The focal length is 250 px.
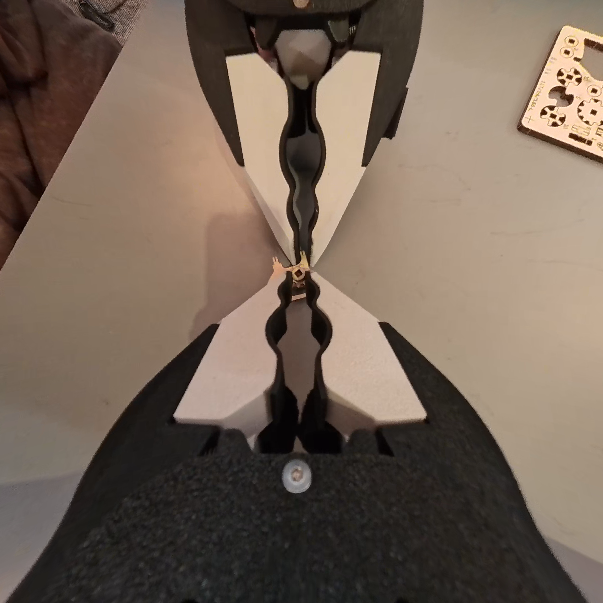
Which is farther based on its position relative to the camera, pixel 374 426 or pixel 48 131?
pixel 48 131

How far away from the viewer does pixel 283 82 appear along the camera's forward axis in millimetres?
108

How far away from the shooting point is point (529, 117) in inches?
6.88

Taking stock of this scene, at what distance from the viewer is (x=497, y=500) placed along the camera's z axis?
4.9cm

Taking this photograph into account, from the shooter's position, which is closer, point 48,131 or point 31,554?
point 31,554

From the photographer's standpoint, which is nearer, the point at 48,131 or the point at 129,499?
the point at 129,499

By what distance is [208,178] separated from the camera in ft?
0.593

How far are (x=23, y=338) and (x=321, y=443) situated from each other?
20.8 cm

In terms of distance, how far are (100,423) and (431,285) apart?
23.0cm

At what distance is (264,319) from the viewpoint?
97 millimetres

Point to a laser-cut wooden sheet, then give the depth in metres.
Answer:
(567, 107), 0.175 metres

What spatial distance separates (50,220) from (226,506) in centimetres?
23.3

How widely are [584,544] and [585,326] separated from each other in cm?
12.4

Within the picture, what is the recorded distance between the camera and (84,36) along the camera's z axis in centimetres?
26.2

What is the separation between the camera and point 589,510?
0.474 ft

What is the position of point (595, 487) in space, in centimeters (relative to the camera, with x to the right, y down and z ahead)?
(17.0, 10.8, 14.6)

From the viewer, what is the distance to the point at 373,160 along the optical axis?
179 millimetres

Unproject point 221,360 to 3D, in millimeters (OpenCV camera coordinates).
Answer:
(-25, 19, 80)
